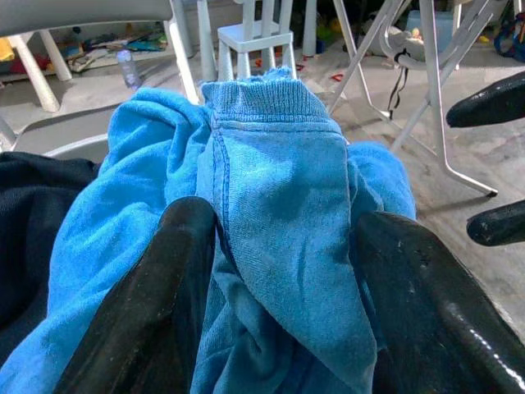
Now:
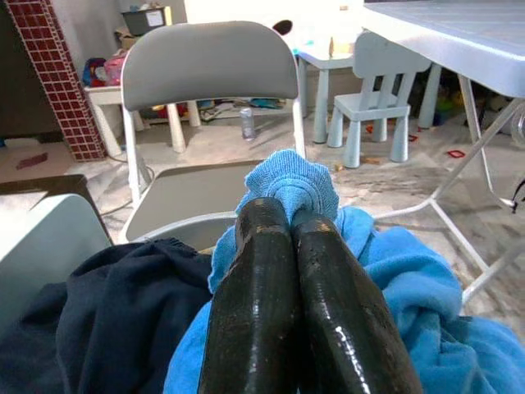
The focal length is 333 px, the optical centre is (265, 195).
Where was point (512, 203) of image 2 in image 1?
[388, 113]
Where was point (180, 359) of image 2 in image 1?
[59, 250]
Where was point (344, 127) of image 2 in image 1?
[232, 62]
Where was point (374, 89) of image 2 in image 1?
[255, 17]
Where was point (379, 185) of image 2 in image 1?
hidden
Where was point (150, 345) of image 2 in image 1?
[21, 252]
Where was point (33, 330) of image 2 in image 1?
out of view
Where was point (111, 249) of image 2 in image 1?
out of view
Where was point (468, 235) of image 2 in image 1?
hidden
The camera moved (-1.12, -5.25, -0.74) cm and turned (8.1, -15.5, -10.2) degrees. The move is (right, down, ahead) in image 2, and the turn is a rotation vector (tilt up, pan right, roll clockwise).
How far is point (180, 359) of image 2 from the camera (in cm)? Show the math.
Match in image 1: (59, 250)
Lens distortion: small
Corrected for the turn = (59, 250) rotated by (-8.1, 15.5, 10.2) degrees = (155, 263)
Shift in y = 263 − 359 = -96 px
Pixels from centre = 263 − 195 = 68 px
Depth = (focal length × move down − pixels from centre × move ahead) / shift = (333 × (-5.25) − 68 × (-0.74)) / (-96) = (-1748.25 − (-50.32)) / (-96) = -1697.93 / (-96) = 17.7 cm
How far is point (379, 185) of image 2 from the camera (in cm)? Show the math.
Match in image 1: hidden, so can't triangulate
Estimated depth ≈ 135.8 cm
